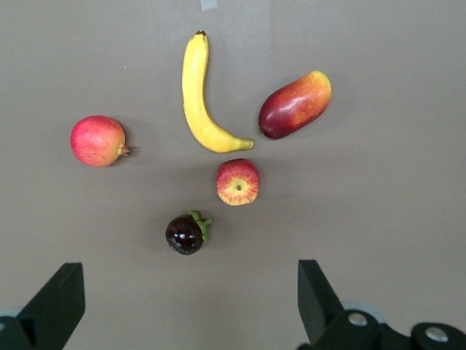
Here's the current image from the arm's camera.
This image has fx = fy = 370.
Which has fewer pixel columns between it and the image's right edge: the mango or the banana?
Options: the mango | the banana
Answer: the mango
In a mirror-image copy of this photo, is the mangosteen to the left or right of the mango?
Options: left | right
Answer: right
